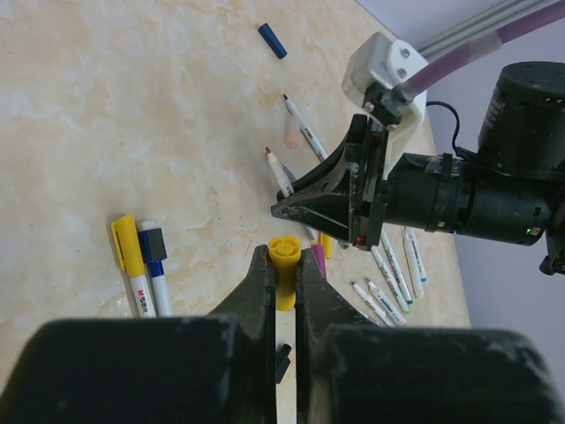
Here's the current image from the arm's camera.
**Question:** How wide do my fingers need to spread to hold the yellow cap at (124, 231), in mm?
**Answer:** about 14 mm

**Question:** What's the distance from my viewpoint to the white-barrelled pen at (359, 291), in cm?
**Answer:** about 42.5 cm

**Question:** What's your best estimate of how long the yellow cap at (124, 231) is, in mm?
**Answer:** about 39 mm

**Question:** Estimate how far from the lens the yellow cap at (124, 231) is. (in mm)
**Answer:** about 225 mm

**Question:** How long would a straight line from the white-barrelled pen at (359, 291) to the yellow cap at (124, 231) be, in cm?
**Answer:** about 29.2 cm

